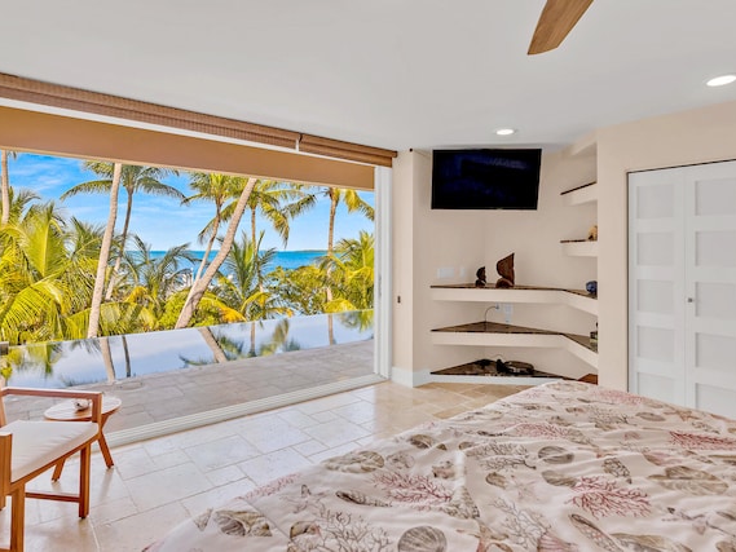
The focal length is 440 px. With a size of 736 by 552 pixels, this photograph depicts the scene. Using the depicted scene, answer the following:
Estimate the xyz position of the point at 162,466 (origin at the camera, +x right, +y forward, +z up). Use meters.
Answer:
(-1.28, 2.70, -1.18)

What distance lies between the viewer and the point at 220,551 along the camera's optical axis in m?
0.95

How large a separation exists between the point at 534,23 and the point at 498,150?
2.37m

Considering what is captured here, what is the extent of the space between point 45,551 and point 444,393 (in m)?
3.20

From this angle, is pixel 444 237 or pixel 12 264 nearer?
pixel 444 237

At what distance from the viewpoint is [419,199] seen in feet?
14.7

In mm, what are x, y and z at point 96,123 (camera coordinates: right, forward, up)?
(-2101, 3331, 1179)

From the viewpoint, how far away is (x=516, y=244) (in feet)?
16.1

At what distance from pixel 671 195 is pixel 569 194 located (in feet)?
3.49

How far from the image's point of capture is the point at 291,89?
2739 millimetres

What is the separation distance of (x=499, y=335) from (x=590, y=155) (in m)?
1.93

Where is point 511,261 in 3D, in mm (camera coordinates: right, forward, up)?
(1497, 4694, 149)

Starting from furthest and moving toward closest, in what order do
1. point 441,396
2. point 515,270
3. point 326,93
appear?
point 515,270, point 441,396, point 326,93

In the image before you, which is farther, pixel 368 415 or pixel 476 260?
pixel 476 260

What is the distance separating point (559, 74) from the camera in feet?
8.48

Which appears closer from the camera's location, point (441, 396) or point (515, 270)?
point (441, 396)

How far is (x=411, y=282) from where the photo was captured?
4.46 m

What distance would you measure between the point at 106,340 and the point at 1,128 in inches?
192

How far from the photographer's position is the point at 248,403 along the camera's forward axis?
12.5 ft

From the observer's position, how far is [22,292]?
5.85 meters

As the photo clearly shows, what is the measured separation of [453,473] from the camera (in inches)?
51.9

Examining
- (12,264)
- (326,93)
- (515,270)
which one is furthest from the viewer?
(12,264)

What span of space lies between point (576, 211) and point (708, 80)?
1.88 metres
